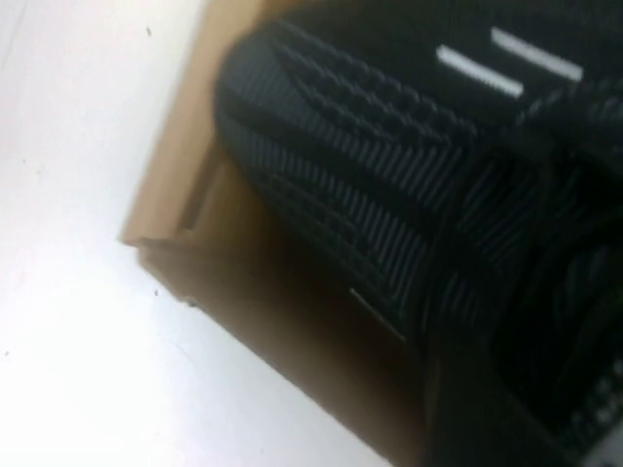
[request] By what amount is the surface at (x=251, y=387) deeper than the surface at (x=289, y=122)? No need to be exact.
[reply] 15cm
[request] By what amount is the surface at (x=79, y=126) deeper than the surface at (x=461, y=95)? No need to be exact.
[reply] 30cm
[request] By what amount is the surface at (x=359, y=168) deeper than the surface at (x=508, y=178)? No need to be exact.
[reply] 2cm
